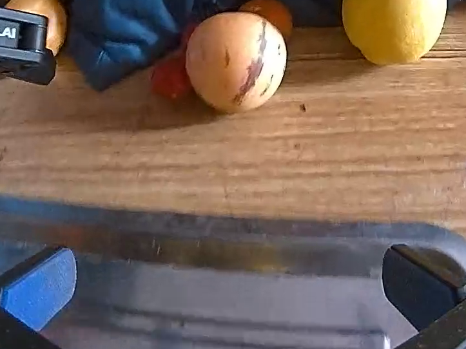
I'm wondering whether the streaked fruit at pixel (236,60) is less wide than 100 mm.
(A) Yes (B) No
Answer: (A) Yes
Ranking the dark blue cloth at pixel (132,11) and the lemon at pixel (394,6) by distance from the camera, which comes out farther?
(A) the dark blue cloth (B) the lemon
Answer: (A) the dark blue cloth
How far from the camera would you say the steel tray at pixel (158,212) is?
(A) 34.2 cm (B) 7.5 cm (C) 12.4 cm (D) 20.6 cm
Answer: (D) 20.6 cm
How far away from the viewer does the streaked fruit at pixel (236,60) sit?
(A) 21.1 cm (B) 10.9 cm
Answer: (A) 21.1 cm
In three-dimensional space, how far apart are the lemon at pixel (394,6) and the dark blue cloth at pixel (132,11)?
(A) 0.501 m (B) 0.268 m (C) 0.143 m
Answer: (C) 0.143 m
